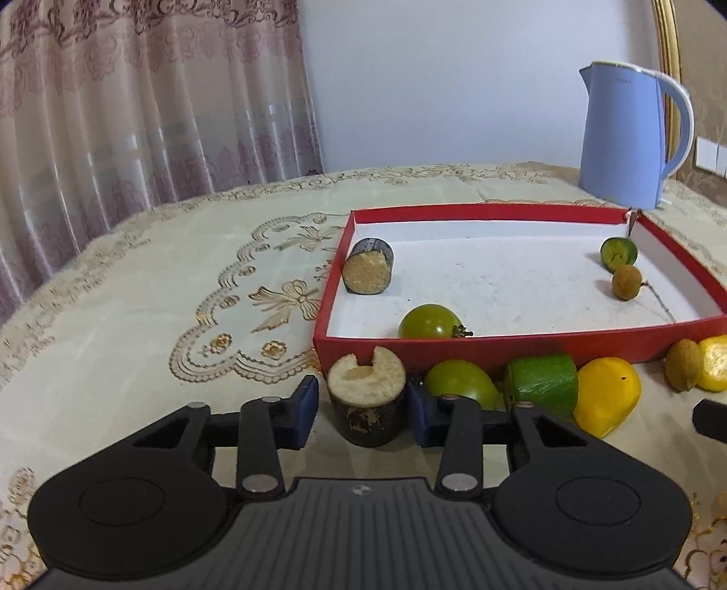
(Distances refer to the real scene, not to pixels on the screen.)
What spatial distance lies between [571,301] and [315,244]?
0.793 ft

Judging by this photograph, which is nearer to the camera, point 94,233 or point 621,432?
point 621,432

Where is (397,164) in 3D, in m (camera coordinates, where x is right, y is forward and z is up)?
(0.133, 1.170, 0.502)

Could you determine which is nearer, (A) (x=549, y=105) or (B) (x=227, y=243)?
(B) (x=227, y=243)

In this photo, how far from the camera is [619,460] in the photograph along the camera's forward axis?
55mm

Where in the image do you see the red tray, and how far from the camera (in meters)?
(523, 347), 0.146 meters

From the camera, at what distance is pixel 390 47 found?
0.918 meters

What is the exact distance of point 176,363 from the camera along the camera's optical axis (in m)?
0.208

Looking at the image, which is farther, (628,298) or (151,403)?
(628,298)

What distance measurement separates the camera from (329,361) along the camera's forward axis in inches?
6.69

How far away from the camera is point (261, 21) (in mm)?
841

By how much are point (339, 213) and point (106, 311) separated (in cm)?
29.5

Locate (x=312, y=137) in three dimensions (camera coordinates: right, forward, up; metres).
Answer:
(-0.192, 1.223, 0.645)

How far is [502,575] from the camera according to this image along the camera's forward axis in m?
0.036

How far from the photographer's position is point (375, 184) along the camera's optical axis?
0.494m

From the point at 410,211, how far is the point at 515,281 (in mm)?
119

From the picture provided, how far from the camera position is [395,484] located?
0.200 feet

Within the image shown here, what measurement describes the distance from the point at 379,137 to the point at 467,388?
3.885 ft
